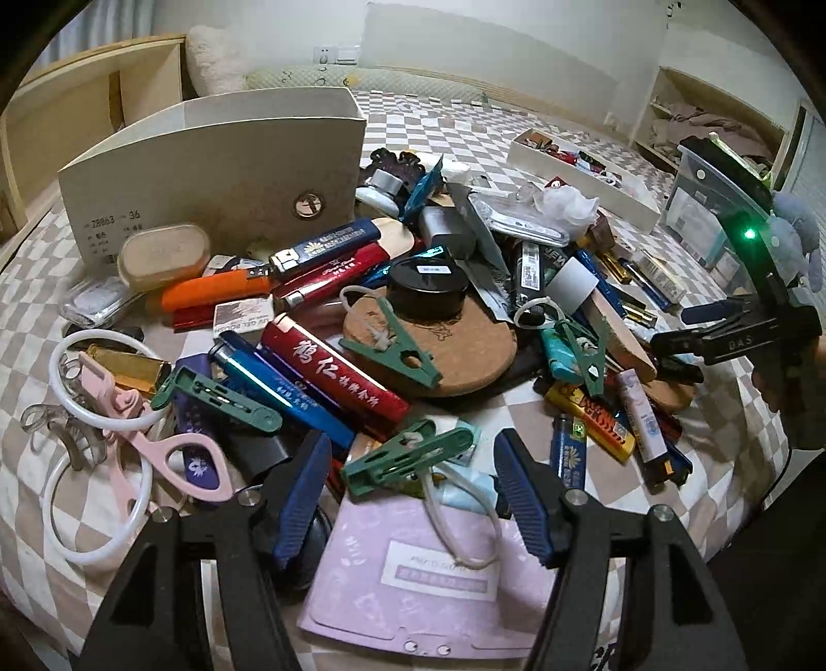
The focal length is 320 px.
Input: Imagine someone sliding the red lighter near x=322, y=366 over to the cork coaster near x=471, y=350. Right or left, in the image?
Output: right
Input: For the green clothespin near x=205, y=390 to end up horizontally centred in the image, which way sideways does it need to move?
Output: right
Input: is the green clothespin near x=205, y=390 closer to the camera than the cork coaster near x=471, y=350 or farther? one word please
Output: closer
Input: Based on the image, is the red lighter near x=322, y=366 less than 0.03 m across? Return a boolean.
Output: true
